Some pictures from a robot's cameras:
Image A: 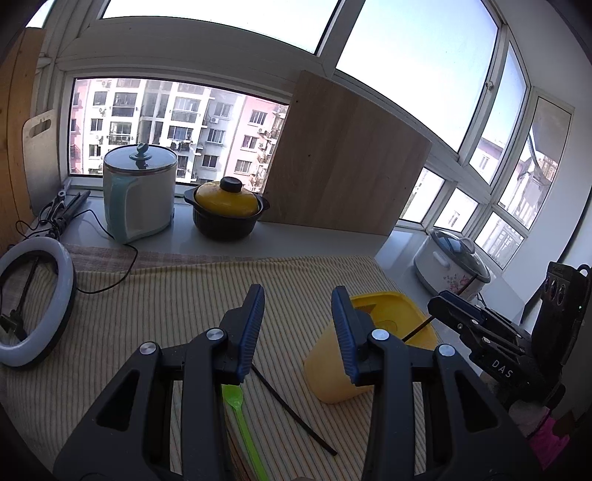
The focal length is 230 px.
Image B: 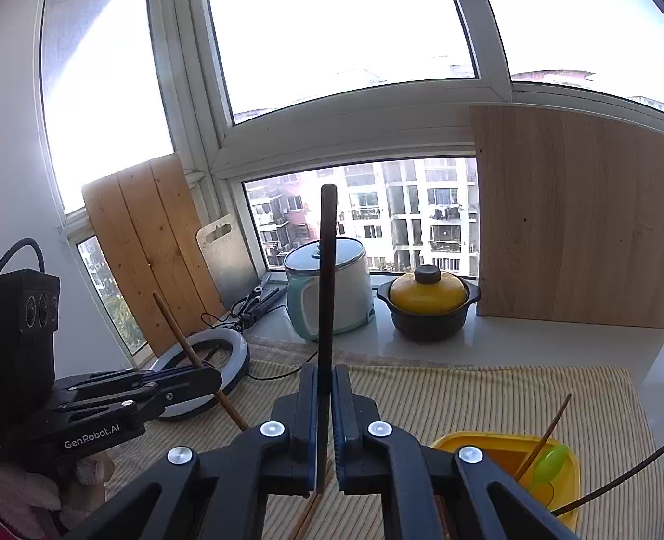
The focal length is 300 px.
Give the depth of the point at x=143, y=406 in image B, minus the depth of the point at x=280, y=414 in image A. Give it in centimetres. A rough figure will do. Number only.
-11

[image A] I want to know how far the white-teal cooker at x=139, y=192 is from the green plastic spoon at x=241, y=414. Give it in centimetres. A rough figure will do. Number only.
38

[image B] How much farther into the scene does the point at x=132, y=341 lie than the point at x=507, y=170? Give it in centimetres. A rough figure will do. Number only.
14

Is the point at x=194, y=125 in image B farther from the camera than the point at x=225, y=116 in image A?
yes

